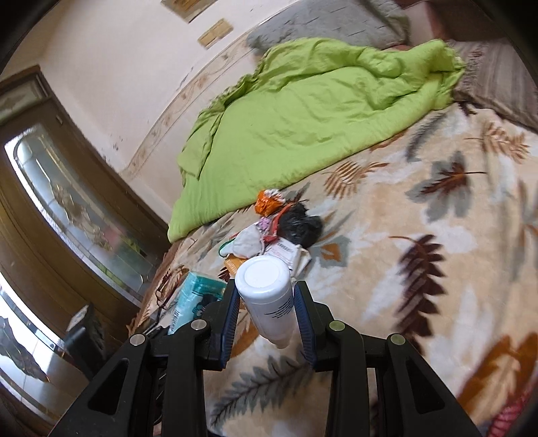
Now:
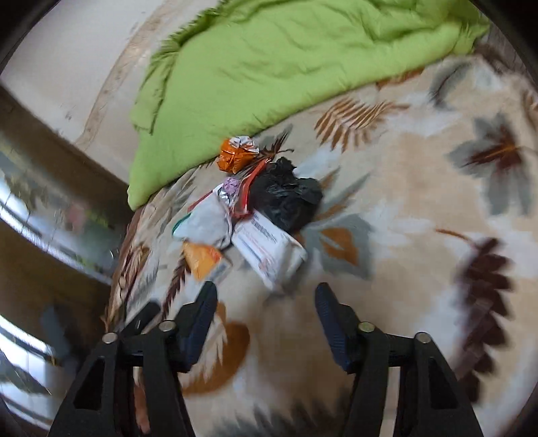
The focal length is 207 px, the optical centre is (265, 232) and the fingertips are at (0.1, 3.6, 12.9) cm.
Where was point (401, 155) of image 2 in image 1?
[372, 198]
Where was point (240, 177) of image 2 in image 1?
[270, 217]
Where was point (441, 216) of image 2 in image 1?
[394, 229]
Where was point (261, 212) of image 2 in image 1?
[284, 237]
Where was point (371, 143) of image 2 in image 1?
[356, 193]
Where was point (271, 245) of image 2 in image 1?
[289, 255]
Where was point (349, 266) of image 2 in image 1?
[335, 262]
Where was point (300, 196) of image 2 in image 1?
[307, 221]
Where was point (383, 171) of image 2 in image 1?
[360, 208]
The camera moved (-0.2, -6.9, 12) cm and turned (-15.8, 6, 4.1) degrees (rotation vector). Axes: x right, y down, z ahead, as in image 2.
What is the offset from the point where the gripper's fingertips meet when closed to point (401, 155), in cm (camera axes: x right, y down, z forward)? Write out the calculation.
Same point in image 1: (372, 198)
Lens distortion: too large to triangulate
Depth ≈ 16.3 cm
Right of the camera ≈ 13.5 cm
Down from the camera ≈ -7.6 cm
Offset = (right, down, depth) - fingertips = (13.5, -7.6, 16.3) - (0.1, 3.6, 12.9) = (13.4, -11.2, 3.4) cm
Is that point where the fingertips would close? no
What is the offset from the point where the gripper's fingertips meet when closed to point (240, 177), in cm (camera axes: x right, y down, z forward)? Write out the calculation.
Same point in image 1: (270, 217)
Lens distortion: too large to triangulate
Depth ≈ 35.6 cm
Right of the camera ≈ -4.5 cm
Down from the camera ≈ -9.7 cm
Offset = (right, down, depth) - fingertips = (-4.5, -9.7, 35.6) - (0.1, 3.6, 12.9) = (-4.6, -13.3, 22.7) cm
Is that point where the fingertips would close? no
